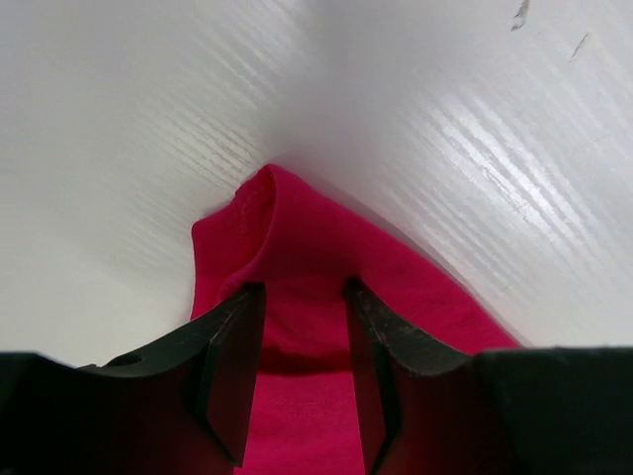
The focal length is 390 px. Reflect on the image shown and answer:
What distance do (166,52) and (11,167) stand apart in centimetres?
7.2

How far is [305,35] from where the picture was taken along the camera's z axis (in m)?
0.107

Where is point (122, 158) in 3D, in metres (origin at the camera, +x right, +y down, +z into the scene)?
(-0.066, -0.028, 0.129)

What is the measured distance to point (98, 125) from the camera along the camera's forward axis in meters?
0.123

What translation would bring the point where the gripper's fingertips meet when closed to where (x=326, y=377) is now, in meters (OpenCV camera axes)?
(0.009, 0.043, 0.021)

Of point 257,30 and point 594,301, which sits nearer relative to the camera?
point 257,30

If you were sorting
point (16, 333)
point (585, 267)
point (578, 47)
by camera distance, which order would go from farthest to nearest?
point (16, 333) → point (585, 267) → point (578, 47)

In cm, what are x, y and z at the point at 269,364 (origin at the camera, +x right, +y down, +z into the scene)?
(-2.2, 5.3, 16.8)

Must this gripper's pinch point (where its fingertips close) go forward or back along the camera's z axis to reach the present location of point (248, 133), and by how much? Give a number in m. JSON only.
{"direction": "back", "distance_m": 0.028}

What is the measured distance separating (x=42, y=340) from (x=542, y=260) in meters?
0.213

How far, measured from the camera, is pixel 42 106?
12.1 cm

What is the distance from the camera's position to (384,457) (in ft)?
0.242

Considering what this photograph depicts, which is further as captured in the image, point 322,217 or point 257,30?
point 322,217

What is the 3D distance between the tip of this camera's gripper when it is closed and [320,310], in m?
0.013

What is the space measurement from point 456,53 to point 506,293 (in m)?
0.088

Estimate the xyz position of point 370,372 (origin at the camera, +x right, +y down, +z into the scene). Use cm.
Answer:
(1.0, 2.7, 7.9)

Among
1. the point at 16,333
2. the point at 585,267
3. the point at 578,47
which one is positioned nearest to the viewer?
the point at 578,47

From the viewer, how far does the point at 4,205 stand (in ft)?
0.459

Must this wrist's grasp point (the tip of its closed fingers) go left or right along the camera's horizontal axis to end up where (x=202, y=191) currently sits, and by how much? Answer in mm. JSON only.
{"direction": "left", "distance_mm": 34}

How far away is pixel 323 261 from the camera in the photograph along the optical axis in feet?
0.459

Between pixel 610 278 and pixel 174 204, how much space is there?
6.33 inches

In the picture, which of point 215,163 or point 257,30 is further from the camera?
point 215,163

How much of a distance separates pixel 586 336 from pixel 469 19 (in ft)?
0.426

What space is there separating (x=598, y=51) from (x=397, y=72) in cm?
5.5

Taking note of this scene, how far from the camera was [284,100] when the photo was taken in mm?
116

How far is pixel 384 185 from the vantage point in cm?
12.8

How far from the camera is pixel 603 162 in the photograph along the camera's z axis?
0.396ft
